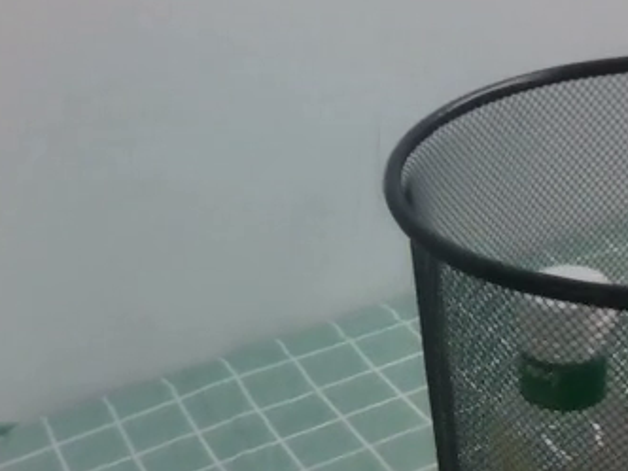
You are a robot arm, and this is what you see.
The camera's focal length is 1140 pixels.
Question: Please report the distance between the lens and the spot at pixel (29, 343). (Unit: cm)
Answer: 83.3 centimeters.

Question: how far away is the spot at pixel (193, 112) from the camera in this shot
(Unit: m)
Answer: 0.811 meters.

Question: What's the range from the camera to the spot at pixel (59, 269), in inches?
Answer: 32.2 inches.

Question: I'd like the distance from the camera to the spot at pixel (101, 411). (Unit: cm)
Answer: 85.3 centimeters.

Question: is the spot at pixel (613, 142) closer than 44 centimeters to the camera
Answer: No.

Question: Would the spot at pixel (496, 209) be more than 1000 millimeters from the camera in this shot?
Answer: No.

